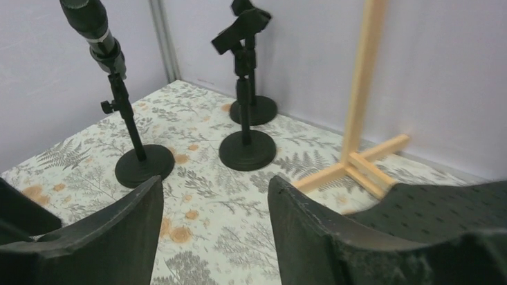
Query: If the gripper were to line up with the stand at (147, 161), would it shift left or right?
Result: left
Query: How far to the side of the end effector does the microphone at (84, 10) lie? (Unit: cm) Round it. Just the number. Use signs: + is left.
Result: 14
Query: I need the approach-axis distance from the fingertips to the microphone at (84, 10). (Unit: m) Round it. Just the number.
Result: 0.24
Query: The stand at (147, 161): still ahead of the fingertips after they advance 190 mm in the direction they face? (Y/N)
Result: Y
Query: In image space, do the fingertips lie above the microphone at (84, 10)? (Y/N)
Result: N
